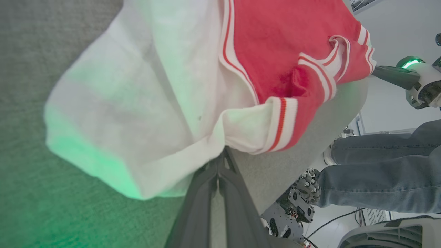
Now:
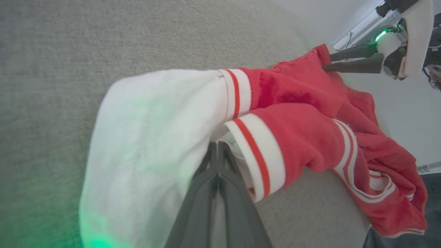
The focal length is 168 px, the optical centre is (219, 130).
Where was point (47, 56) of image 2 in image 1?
out of view
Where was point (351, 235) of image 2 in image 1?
[315, 151]
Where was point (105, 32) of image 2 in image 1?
out of view
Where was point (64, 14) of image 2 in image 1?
out of view
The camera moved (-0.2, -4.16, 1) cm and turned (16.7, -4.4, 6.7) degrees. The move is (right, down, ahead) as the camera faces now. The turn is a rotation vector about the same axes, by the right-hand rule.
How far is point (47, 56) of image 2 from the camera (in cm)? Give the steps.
Match in image 1: out of view, so can't triangulate
Estimated depth ≈ 7.8 cm
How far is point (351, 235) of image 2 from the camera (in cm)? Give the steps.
Match in image 1: (315, 151)
Lens distortion: too large to triangulate
Estimated depth ≈ 15.7 cm
